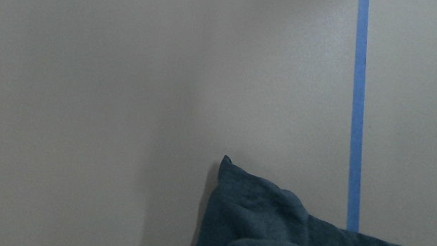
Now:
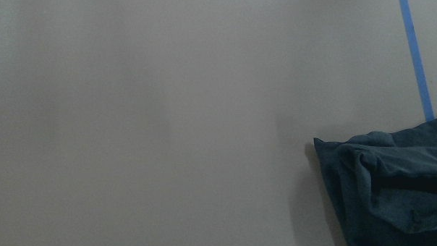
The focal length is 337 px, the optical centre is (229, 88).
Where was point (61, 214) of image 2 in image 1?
out of view
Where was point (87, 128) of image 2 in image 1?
out of view
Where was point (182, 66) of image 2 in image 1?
[74, 37]
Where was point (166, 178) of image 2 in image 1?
[13, 157]
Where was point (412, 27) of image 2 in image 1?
[364, 58]
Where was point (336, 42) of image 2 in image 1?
[265, 53]
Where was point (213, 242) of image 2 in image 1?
[43, 245]
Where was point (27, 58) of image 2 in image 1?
out of view
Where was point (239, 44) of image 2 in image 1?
[149, 29]
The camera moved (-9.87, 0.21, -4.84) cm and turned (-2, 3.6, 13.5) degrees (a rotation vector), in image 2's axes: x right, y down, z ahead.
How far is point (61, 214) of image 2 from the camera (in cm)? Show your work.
Match in image 1: out of view, so can't triangulate
Depth by eye ≈ 25.5 cm
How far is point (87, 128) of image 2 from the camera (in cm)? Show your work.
Match in image 1: out of view, so can't triangulate
Depth by eye ≈ 27.1 cm
